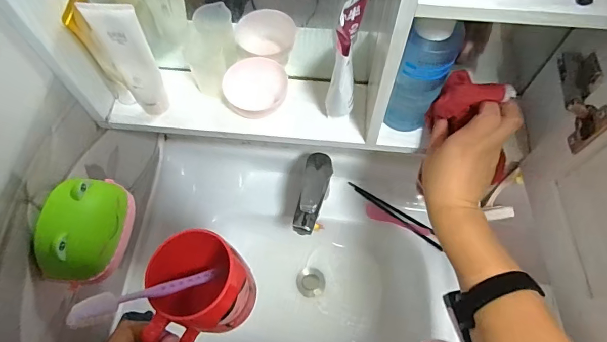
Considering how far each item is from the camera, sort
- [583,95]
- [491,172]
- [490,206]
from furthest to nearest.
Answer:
1. [490,206]
2. [491,172]
3. [583,95]

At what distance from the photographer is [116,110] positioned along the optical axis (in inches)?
21.82

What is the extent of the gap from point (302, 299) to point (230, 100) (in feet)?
1.557

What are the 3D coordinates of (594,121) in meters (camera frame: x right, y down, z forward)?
(0.283, -0.048, 0.388)

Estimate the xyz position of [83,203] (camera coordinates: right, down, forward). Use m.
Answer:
(-0.249, 0.036, 0.449)

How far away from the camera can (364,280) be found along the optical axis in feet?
2.622

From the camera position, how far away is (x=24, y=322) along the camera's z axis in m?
0.436

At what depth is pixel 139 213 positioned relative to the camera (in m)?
0.713

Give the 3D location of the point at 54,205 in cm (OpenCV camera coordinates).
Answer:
(-27.1, 3.8, 43.4)

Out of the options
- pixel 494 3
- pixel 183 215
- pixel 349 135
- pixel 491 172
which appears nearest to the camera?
pixel 494 3

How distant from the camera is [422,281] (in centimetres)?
74.8

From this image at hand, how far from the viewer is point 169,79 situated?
56.5cm

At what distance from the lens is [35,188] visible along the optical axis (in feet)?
1.444

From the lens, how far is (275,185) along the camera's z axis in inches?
31.90

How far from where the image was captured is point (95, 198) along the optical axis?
460 millimetres

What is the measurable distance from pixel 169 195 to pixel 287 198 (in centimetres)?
22.4

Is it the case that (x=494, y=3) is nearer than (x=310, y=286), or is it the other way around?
(x=494, y=3)

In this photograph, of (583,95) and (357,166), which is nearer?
(583,95)

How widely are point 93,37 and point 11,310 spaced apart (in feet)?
1.012

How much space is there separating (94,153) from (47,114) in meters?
0.108

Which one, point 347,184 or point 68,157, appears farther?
point 347,184

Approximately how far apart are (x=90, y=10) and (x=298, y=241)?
55.4 cm

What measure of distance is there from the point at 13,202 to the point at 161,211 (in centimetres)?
34.3
